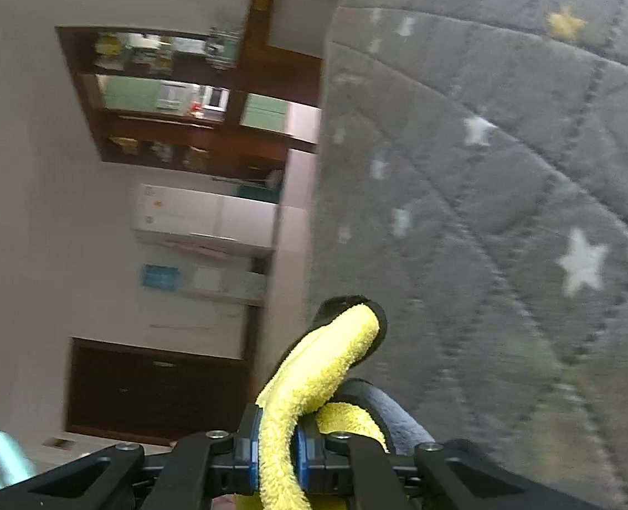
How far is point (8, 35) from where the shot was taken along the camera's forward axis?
86.19 inches

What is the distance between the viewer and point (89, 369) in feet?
13.670

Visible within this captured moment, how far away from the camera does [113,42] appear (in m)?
2.577

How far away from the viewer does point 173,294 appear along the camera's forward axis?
4.456 meters

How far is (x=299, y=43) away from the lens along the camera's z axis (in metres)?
2.562

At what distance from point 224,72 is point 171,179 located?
185.3 centimetres

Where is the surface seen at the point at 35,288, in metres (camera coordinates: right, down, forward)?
(-3.143, 0.267, 3.951)

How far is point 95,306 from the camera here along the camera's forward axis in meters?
4.176

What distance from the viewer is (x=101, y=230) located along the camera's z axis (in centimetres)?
428.5

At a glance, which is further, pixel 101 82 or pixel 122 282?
pixel 122 282

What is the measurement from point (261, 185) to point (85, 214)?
2.068 m

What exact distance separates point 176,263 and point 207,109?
1781 millimetres

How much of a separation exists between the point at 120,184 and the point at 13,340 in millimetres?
2162

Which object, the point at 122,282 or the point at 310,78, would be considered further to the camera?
the point at 122,282

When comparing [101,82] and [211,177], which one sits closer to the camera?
[101,82]

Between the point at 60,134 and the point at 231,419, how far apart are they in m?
3.766

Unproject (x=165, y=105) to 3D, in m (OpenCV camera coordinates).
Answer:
(-1.597, -1.736, 4.260)

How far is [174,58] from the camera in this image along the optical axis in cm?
299.0

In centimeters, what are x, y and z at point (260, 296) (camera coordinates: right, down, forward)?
(-60.1, 45.8, 460.8)

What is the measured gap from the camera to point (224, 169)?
15.203 feet

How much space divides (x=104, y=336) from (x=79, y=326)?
12.88 inches
